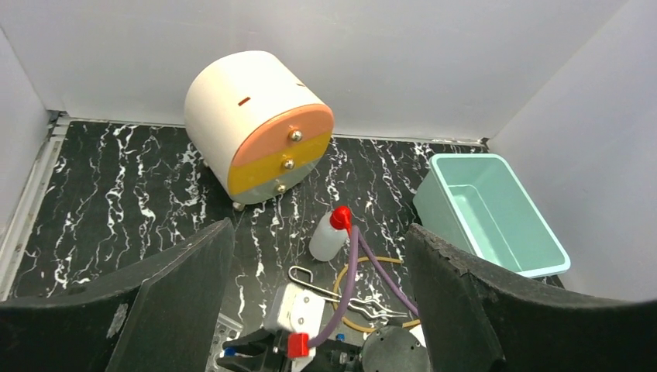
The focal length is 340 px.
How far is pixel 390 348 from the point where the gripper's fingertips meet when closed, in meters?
0.19

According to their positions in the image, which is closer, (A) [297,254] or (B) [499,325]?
(B) [499,325]

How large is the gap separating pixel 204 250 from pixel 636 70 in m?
0.95

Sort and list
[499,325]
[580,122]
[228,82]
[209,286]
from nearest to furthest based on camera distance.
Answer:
[499,325] < [209,286] < [228,82] < [580,122]

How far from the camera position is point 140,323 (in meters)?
0.07

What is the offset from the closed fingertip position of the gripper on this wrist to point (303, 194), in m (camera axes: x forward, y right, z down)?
(0.606, -0.041, -0.007)

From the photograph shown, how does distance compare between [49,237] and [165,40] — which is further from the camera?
[165,40]

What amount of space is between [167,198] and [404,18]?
0.60 meters

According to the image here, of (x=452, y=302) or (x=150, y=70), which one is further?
(x=150, y=70)

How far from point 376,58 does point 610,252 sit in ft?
2.21

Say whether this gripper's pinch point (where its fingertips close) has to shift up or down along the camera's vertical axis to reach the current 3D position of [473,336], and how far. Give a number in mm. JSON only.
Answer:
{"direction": "down", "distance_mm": 19}

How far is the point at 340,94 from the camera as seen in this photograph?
0.81 meters

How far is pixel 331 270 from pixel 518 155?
2.231 ft

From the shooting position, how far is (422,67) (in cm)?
79.5

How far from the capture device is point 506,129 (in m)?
1.01

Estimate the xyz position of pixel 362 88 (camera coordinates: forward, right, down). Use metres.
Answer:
(0.811, 0.096, -0.244)

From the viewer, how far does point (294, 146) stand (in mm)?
599

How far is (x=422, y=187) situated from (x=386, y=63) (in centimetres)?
29.6

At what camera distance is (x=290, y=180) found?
0.69 m

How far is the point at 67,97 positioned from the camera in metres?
0.69

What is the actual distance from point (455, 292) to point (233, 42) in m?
0.69

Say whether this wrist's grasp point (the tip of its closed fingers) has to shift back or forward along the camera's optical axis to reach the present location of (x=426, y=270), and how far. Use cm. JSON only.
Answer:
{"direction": "back", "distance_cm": 3.0}

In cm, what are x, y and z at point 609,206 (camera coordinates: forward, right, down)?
(73.5, 63.8, 3.8)

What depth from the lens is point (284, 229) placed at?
0.69 meters

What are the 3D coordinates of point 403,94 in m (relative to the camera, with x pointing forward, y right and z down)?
(0.849, 0.205, -0.240)

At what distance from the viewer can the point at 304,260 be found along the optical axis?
663 mm

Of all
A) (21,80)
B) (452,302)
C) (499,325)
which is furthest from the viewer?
(21,80)
